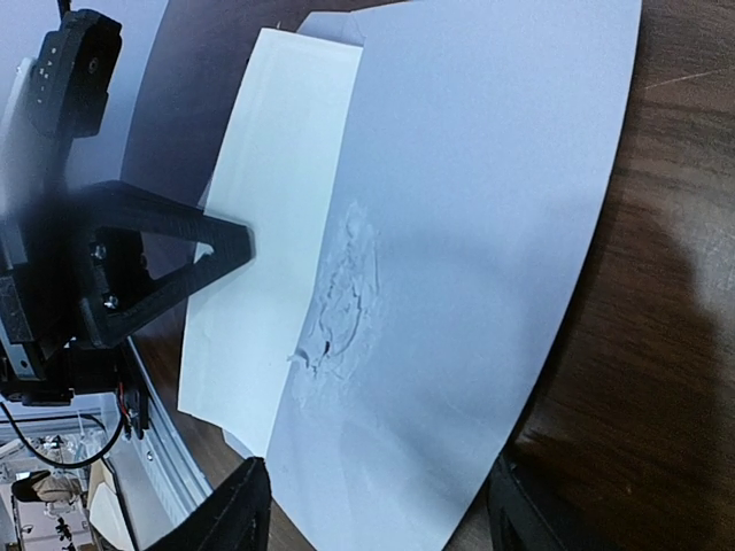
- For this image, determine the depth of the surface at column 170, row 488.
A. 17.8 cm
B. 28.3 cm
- B
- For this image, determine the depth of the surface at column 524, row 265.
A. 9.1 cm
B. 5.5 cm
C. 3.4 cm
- A
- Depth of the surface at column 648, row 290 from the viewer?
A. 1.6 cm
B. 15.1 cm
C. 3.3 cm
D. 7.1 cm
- D
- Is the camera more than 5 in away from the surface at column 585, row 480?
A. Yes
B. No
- B
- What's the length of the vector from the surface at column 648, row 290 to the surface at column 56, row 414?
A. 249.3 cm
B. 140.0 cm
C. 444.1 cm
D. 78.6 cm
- D
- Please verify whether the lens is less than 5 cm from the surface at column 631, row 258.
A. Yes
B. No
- B
